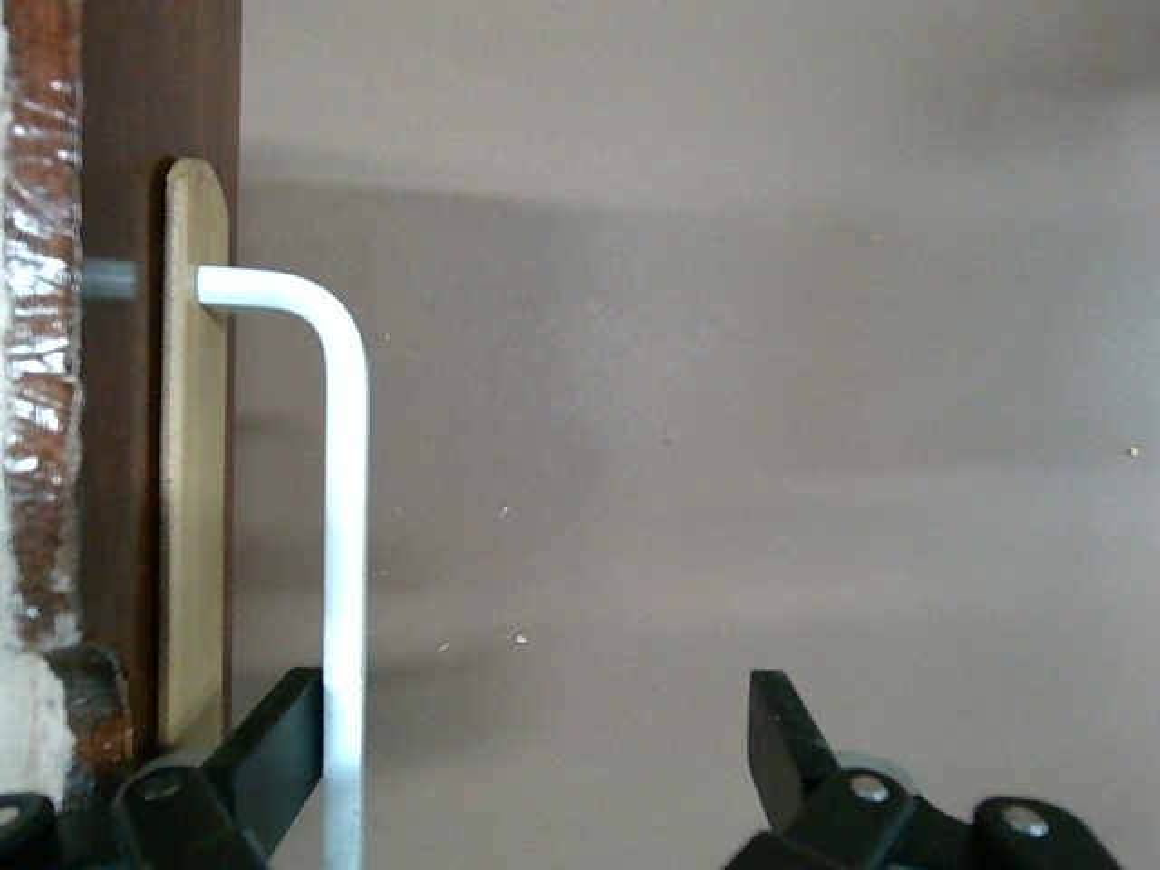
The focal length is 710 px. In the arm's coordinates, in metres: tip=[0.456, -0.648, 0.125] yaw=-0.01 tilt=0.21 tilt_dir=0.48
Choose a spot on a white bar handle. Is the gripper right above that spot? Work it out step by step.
White bar handle: at (223, 289)
Where the gripper would land: (503, 596)
Error right in the picture ≈ -0.062 m
Error up in the picture ≈ 0.092 m
Picture right, in the arm's axes = (cos(yaw), sin(yaw)) = (cos(-0.01), sin(-0.01)) = (1.000, -0.010)
Picture up, in the arm's axes = (-sin(yaw), cos(yaw)) = (0.010, 1.000)
Move = error right × picture right + error up × picture up = -0.062 × (1.000, -0.010) + 0.092 × (0.010, 1.000) = (-0.061, 0.093) m
Target = tip + move = (0.456, -0.648) + (-0.061, 0.093) = (0.395, -0.555) m
Distance to move = √((-0.061)² + 0.093²) = 0.111 m
Lined up (within 0.02 m)? 0.111 ≥ 0.02, so no
